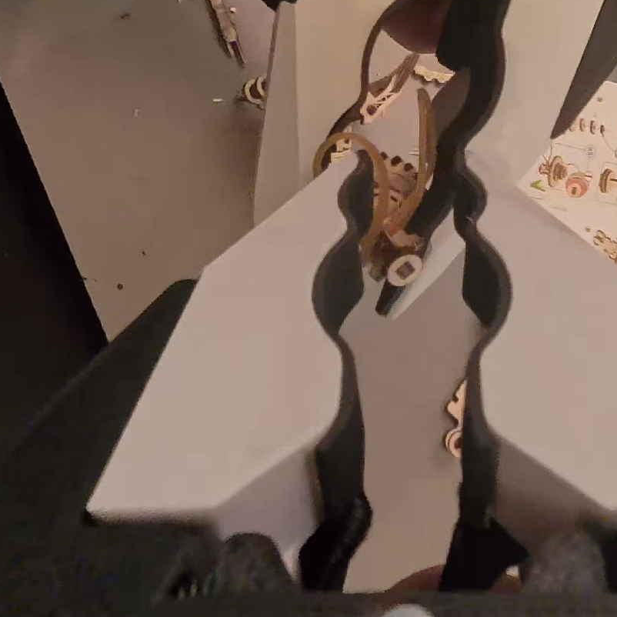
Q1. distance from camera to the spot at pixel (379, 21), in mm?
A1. 134

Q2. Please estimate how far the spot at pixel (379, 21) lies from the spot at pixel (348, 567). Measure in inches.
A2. 10.5

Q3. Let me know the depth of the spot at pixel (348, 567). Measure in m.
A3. 0.323

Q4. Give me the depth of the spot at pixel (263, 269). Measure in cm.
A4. 9.8

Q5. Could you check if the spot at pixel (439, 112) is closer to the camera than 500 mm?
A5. yes

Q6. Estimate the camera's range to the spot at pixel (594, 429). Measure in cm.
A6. 7.0

